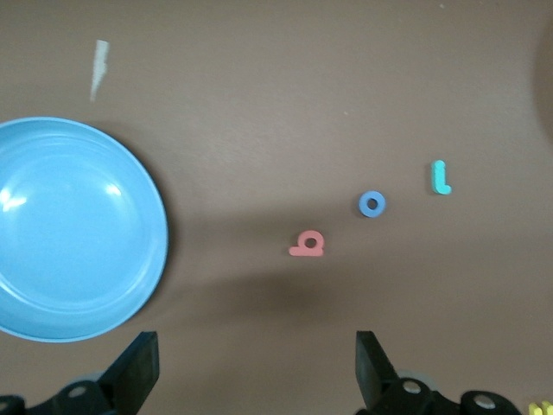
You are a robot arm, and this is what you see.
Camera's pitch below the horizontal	85 deg
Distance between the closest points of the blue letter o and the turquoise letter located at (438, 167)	4.9 cm
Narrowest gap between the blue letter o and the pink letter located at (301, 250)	4.4 cm
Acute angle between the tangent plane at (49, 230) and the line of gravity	89 deg
